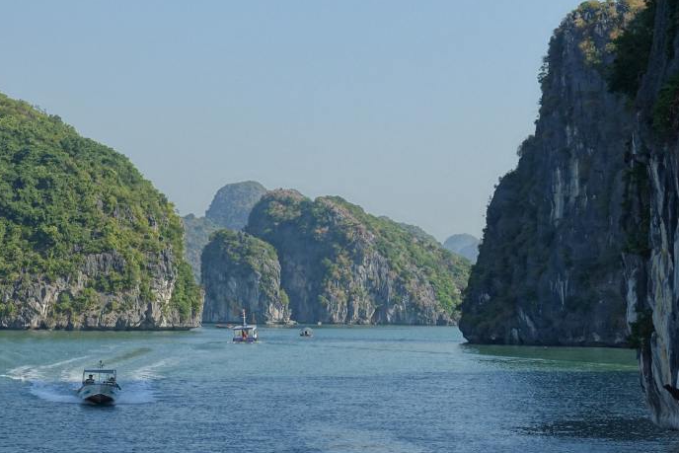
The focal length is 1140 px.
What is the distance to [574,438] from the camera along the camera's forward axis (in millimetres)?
57038

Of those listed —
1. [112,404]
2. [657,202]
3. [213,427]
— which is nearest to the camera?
[657,202]

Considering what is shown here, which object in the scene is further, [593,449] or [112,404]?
[112,404]

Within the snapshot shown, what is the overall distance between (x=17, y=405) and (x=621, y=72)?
41.5 metres

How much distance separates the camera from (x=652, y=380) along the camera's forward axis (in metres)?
52.8

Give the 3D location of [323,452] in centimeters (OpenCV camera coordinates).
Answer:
(-75, 1046, 5274)

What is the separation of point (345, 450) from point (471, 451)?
592 centimetres

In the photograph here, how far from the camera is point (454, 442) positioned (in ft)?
186

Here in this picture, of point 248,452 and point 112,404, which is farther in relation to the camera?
point 112,404

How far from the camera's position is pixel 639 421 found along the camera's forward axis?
63.4 m

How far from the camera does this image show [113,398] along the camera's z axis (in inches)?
2896

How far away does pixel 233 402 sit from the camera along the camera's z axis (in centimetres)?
7568

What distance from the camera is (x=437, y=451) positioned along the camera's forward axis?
53.7m

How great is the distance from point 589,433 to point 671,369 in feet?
42.1

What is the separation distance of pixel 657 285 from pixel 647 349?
467 cm

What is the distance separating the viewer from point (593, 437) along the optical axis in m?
57.2

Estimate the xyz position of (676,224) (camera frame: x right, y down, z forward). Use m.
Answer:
(13.58, -0.08, 46.03)

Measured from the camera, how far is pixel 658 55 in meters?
52.4

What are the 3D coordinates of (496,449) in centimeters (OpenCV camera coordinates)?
(750, 1063, 5434)

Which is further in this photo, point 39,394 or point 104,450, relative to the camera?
point 39,394

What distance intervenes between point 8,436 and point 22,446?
137 inches

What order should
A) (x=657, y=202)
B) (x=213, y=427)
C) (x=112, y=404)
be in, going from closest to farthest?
(x=657, y=202)
(x=213, y=427)
(x=112, y=404)

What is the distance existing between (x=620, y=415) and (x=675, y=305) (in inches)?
885
